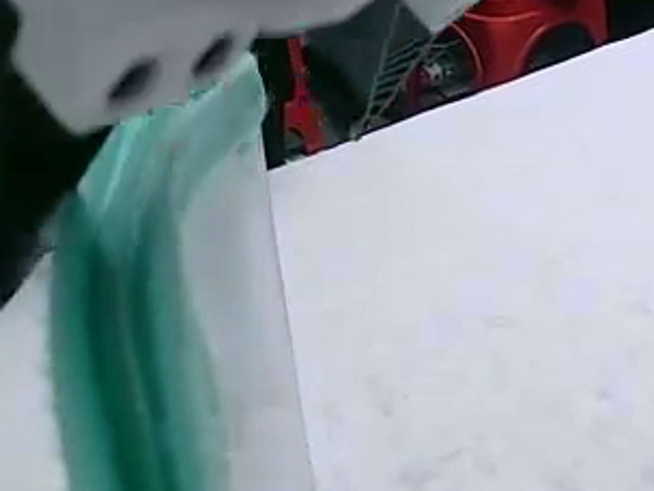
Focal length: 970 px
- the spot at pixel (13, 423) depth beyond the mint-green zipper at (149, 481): 11.7 in
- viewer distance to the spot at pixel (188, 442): 4.6 in
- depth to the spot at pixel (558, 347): 16.8 in
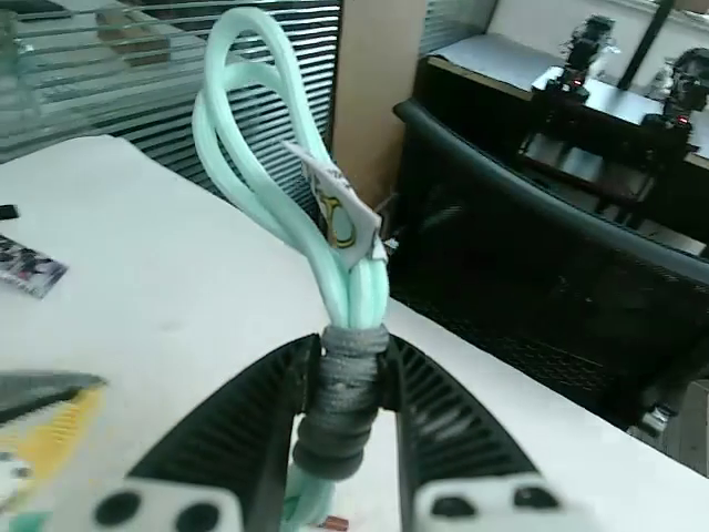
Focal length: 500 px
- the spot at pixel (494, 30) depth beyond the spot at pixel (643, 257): 48.8 in
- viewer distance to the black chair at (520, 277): 24.2 in
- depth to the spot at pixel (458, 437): 3.7 in
